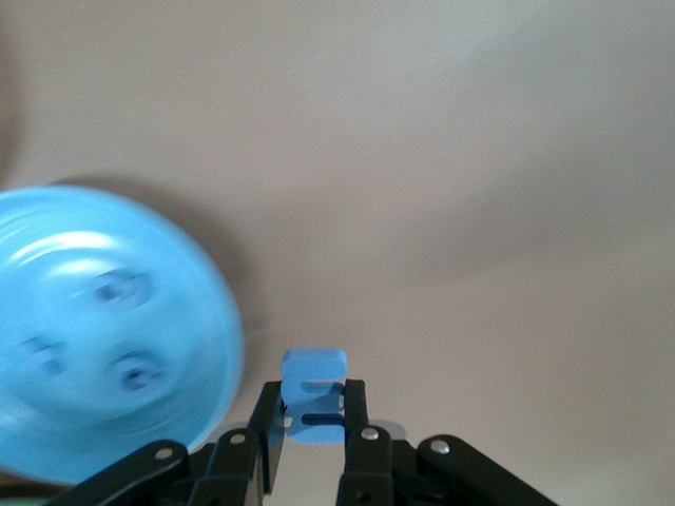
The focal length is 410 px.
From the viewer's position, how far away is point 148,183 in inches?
9.96

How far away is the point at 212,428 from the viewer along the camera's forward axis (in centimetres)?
27.2

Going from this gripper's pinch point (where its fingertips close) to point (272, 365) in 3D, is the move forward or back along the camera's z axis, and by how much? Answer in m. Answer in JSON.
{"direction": "forward", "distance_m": 0.128}

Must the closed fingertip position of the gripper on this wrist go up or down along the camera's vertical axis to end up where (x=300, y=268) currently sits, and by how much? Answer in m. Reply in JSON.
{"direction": "up", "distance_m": 0.051}

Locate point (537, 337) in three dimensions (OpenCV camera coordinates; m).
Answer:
(0.148, 0.062, 0.304)

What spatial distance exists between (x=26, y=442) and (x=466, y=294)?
0.32 m

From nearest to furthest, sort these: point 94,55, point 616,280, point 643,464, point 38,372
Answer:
1. point 94,55
2. point 38,372
3. point 616,280
4. point 643,464

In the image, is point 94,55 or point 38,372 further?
point 38,372

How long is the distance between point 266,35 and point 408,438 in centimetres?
30.0

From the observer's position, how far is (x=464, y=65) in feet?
0.82

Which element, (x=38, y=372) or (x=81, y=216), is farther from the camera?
(x=38, y=372)

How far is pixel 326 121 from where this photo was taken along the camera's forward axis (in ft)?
0.83

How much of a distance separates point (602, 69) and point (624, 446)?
0.30 metres

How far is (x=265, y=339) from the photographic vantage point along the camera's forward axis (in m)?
0.29

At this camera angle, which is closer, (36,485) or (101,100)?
(101,100)

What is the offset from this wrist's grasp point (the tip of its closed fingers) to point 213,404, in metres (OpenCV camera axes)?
(-0.074, 0.041, 0.109)

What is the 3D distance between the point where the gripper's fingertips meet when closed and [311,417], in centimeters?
1.1

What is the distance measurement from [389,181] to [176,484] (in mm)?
206

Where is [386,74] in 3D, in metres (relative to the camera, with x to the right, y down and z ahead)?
(0.028, -0.110, 0.247)

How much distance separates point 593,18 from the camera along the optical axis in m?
0.25

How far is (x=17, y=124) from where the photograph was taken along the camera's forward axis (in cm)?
23.9

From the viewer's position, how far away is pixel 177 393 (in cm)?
28.4

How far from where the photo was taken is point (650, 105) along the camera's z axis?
266mm

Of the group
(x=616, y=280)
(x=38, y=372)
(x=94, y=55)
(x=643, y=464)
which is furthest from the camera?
(x=643, y=464)

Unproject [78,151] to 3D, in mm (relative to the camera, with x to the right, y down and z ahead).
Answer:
(-158, -63, 245)

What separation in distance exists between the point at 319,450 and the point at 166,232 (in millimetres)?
200

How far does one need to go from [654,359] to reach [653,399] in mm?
36
